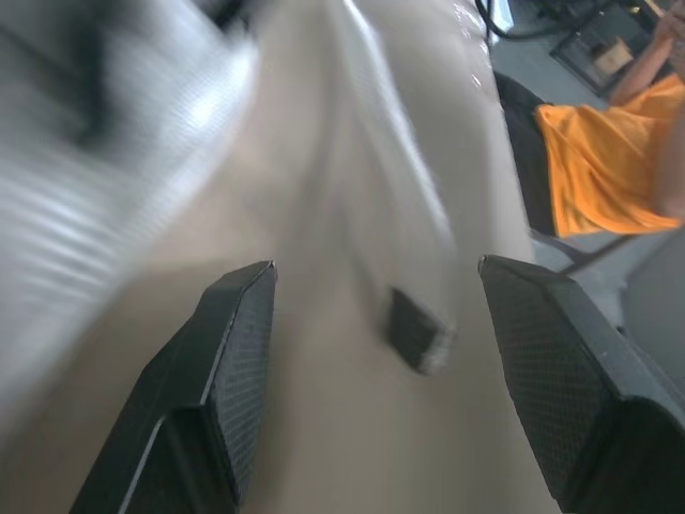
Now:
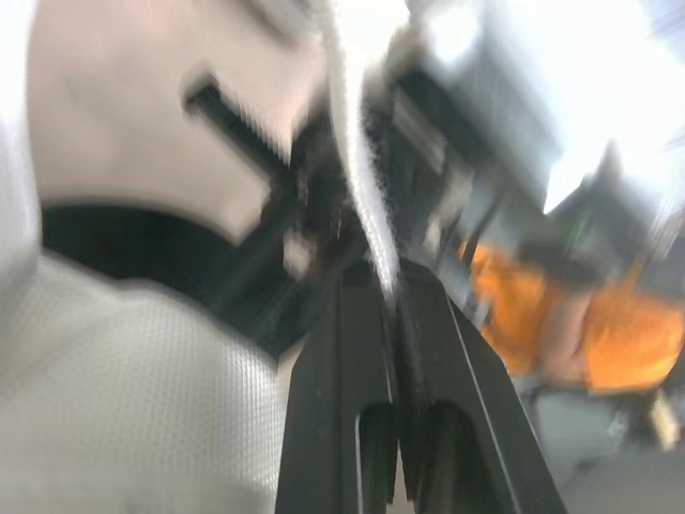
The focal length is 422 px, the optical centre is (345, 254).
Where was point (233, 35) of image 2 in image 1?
out of view
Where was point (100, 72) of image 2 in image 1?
out of view
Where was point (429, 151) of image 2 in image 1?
out of view
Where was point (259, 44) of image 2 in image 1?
out of view
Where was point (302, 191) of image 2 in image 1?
out of view
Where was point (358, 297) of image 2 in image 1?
moved
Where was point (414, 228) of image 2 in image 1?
out of view
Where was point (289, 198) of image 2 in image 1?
out of view
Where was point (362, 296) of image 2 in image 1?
moved
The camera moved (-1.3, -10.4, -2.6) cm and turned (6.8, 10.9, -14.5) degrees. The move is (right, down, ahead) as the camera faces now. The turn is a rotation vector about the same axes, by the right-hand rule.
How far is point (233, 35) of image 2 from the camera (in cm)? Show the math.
Match in image 1: out of view, so can't triangulate
Depth ~ 23.4 cm
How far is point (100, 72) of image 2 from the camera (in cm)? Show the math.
Match in image 1: out of view, so can't triangulate
Depth ~ 16.0 cm
